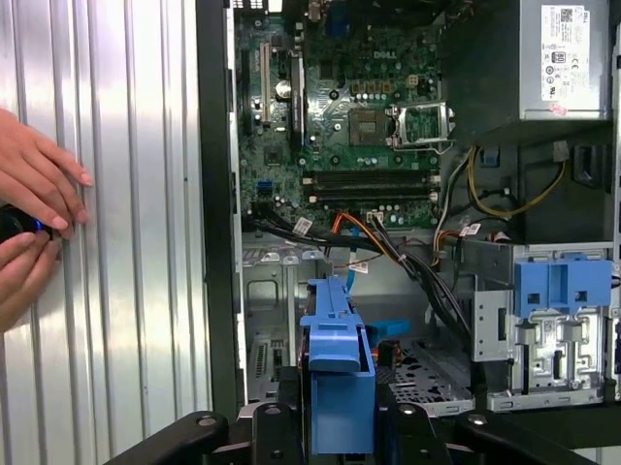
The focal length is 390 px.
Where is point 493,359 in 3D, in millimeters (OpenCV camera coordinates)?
(158, 105, 326)

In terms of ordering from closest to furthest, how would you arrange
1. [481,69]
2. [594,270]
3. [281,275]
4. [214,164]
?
[214,164]
[594,270]
[481,69]
[281,275]

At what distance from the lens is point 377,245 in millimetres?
404

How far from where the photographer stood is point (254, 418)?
0.332ft

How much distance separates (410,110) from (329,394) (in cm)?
39.9

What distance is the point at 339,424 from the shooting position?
0.121 m

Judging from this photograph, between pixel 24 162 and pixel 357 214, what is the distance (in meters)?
0.355

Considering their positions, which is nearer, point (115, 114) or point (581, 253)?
point (581, 253)

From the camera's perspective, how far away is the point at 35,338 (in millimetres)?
447

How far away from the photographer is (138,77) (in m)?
0.440

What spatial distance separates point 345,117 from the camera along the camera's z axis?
445 millimetres

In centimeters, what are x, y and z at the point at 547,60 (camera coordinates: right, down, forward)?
(20.0, -14.7, 31.7)

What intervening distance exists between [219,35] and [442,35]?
29.4 cm

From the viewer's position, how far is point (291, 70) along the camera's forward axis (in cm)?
37.0

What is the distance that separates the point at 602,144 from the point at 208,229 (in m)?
0.343

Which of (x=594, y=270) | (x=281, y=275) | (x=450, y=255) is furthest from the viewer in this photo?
(x=281, y=275)

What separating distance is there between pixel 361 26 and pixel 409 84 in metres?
0.085

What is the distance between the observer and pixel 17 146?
397 mm

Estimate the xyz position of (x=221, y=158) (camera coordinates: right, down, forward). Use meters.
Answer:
(-0.064, -0.058, 0.283)

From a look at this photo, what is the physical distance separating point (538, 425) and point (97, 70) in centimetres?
57.0

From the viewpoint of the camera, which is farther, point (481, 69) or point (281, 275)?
point (281, 275)

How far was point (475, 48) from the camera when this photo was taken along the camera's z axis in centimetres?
38.1

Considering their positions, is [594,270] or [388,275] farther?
[388,275]
